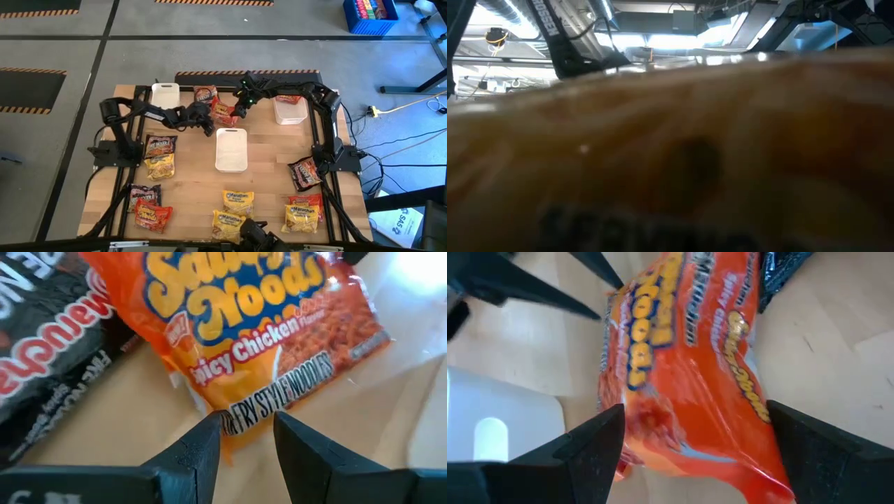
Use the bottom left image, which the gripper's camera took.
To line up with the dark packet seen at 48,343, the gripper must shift left.
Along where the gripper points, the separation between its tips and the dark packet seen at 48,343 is 0.8 centimeters.
